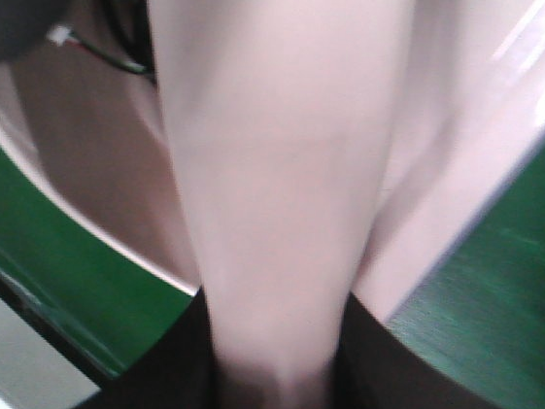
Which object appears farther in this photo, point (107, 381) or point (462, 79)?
point (107, 381)

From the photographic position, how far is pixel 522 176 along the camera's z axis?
16.6 cm

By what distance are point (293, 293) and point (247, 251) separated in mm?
11

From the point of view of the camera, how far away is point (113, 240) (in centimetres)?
14.4

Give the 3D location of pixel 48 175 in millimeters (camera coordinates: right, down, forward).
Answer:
(-71, -9, 151)

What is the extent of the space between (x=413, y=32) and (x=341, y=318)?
107 mm

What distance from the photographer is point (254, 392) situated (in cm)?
8.9

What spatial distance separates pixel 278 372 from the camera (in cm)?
8.9

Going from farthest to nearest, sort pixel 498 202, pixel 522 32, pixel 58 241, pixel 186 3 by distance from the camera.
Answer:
pixel 58 241 > pixel 498 202 > pixel 522 32 > pixel 186 3

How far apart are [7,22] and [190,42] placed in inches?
1.49

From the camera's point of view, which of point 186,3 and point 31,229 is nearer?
point 186,3

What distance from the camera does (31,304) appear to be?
0.746 ft

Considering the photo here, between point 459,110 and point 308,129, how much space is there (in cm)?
10.1

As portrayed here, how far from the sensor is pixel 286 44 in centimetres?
7.6

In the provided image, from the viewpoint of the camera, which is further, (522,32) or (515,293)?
(515,293)

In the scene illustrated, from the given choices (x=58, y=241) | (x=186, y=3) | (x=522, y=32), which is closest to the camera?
(x=186, y=3)

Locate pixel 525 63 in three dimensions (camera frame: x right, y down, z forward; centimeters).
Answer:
(8.0, -4.5, 15.2)

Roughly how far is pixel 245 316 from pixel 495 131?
0.12 m

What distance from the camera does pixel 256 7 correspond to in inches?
2.94

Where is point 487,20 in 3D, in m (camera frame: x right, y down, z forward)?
(0.067, -0.058, 0.150)

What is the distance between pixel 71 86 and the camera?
0.645 ft

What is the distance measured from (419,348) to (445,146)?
84 mm

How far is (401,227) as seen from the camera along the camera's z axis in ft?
0.58
